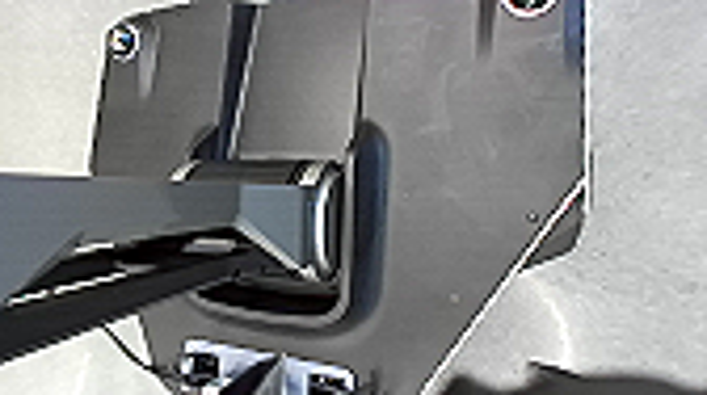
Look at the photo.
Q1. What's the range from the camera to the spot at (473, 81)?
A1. About 15.6 inches.

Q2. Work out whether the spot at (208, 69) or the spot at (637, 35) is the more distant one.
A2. The spot at (637, 35).

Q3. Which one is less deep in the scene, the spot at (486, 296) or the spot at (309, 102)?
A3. The spot at (486, 296).

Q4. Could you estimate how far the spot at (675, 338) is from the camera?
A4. About 23.0 inches.

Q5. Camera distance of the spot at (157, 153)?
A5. About 20.5 inches.

